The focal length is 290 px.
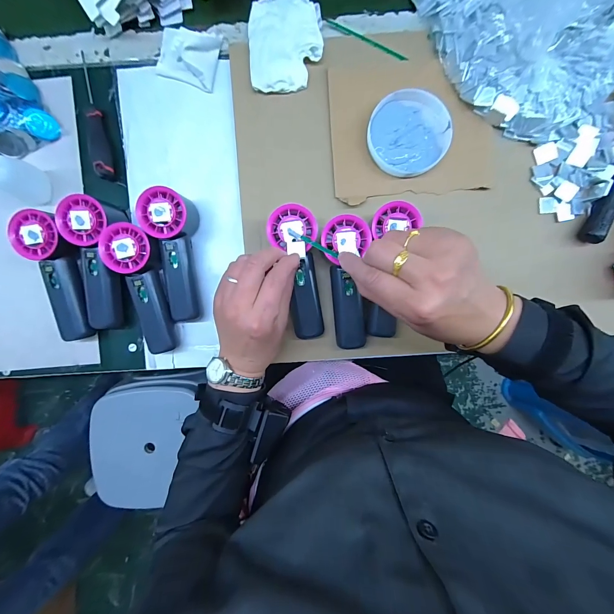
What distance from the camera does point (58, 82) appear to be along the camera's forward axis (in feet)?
1.25

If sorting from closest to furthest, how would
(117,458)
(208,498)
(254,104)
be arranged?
1. (208,498)
2. (254,104)
3. (117,458)

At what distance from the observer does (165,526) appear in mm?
301

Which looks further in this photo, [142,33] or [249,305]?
[142,33]

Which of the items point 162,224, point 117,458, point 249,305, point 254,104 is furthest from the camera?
point 117,458

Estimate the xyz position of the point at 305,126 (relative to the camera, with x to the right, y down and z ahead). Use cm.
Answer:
(-0.2, -23.4, 37.7)

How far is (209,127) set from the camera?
0.38 metres

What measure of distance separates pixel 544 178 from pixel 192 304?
47.3cm

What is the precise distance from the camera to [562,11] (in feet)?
0.94

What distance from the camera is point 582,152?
367mm

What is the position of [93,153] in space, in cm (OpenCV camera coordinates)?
(-27.3, -19.6, 37.2)

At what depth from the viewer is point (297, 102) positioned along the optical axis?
1.230 ft

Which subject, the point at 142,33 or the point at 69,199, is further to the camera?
the point at 142,33

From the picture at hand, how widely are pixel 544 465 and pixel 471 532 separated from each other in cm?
7.3

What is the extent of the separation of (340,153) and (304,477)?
14.38 inches

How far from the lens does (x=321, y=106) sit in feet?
1.23

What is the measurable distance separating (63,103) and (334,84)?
35.5 centimetres

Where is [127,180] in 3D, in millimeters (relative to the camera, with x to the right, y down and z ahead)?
(-237, -167, 383)

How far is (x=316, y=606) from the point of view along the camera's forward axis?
0.493 ft

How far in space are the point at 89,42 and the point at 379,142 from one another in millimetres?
402

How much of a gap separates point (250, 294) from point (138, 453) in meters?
0.68

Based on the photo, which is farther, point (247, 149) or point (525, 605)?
point (247, 149)

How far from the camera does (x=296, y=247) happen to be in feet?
1.07
